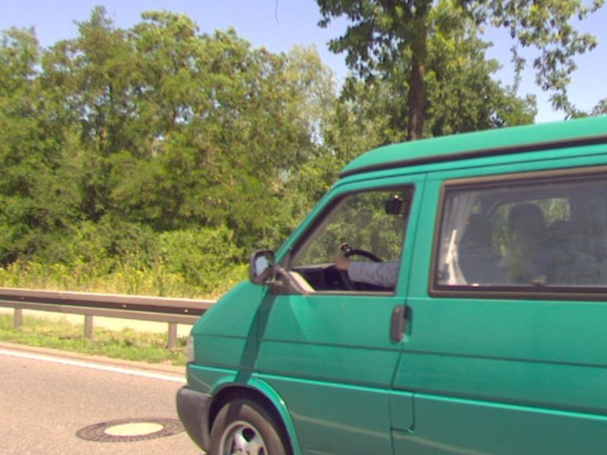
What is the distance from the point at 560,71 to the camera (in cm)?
804

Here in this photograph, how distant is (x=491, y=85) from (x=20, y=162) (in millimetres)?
21427

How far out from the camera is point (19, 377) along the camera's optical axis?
32.5 ft

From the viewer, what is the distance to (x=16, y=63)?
39304 millimetres

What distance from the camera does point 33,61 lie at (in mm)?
39304

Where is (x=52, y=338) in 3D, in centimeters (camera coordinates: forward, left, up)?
(1277, 365, -161)

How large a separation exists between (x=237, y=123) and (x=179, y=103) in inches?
107

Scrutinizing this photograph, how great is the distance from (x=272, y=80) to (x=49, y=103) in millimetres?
11726

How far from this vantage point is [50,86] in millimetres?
36722

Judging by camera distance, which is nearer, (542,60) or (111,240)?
(542,60)

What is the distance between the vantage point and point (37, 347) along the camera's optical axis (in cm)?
1196

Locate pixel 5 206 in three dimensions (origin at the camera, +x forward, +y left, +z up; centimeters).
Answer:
(3987, 1342, 92)

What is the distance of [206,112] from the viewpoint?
32.9 metres

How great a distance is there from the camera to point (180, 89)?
32180 mm

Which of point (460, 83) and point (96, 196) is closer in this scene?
point (460, 83)

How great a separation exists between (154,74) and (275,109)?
16.4 feet

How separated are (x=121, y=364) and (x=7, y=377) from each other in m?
1.22

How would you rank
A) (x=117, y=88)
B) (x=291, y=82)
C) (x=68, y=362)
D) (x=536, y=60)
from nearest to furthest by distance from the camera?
1. (x=536, y=60)
2. (x=68, y=362)
3. (x=117, y=88)
4. (x=291, y=82)

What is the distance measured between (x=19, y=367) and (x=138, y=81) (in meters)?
23.2

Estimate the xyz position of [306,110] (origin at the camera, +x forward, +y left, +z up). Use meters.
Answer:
(37.26, -0.28, 5.15)

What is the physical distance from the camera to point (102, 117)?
36053mm

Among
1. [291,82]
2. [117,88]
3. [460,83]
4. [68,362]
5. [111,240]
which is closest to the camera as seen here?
[68,362]

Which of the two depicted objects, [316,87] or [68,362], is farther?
[316,87]
